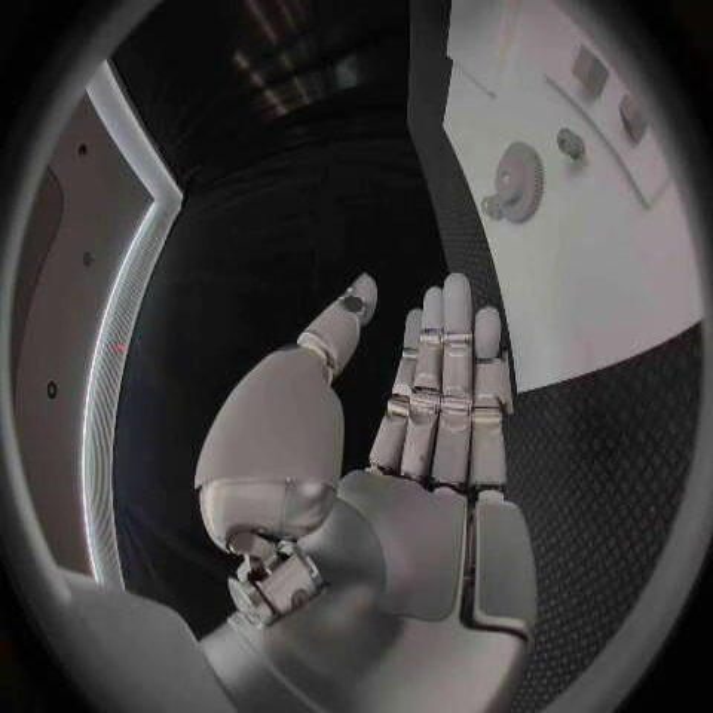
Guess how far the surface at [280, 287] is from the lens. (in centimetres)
Somewhere near 76.6 centimetres.
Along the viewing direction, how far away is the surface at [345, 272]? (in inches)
Roughly 29.2 inches from the viewpoint.
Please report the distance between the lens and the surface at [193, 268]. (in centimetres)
89.6 centimetres or so.
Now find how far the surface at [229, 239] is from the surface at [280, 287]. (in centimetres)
It comes to 49.4 centimetres.
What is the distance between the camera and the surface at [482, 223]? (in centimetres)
Close to 21.1 centimetres.
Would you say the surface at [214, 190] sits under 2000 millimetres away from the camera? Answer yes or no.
Yes
